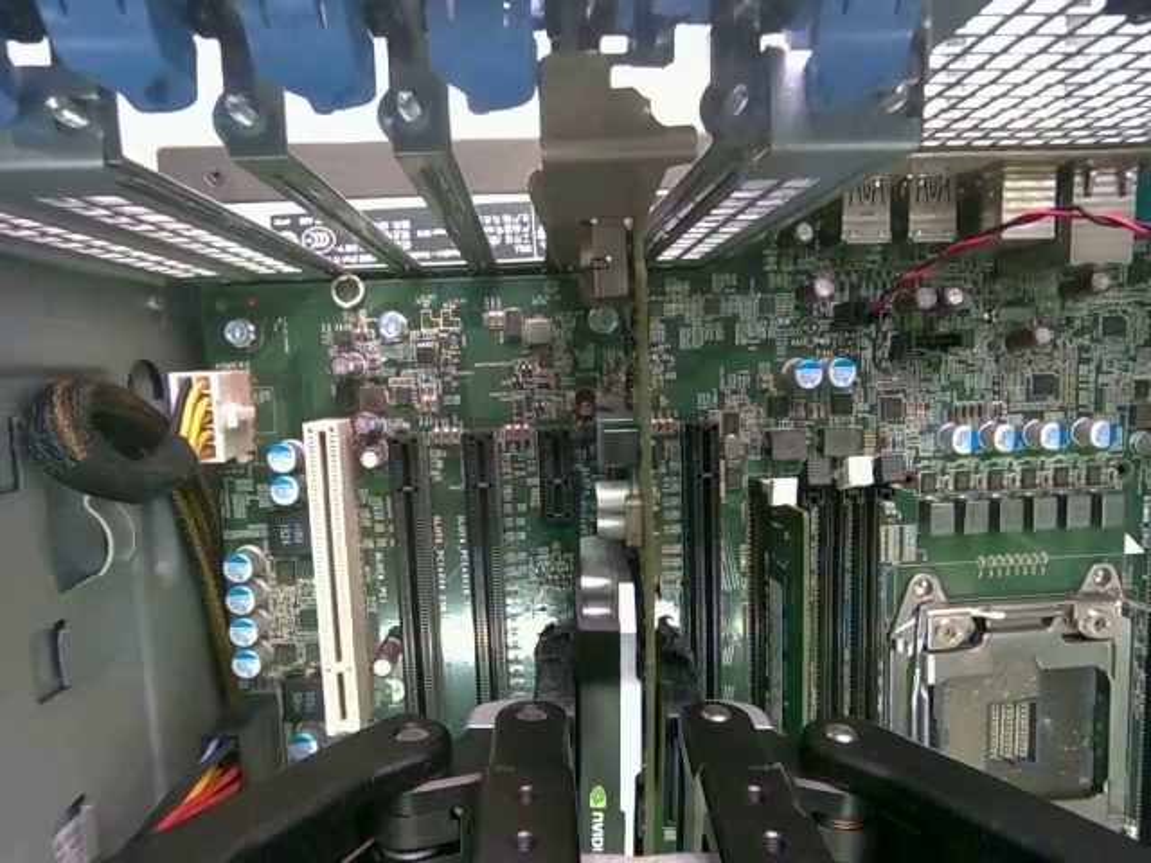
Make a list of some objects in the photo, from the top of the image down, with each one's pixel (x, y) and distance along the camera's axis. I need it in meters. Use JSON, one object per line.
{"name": "black cable bundle", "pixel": [96, 437], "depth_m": 0.137}
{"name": "green motherboard", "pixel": [932, 527], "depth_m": 0.202}
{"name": "red wire", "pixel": [229, 782], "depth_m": 0.179}

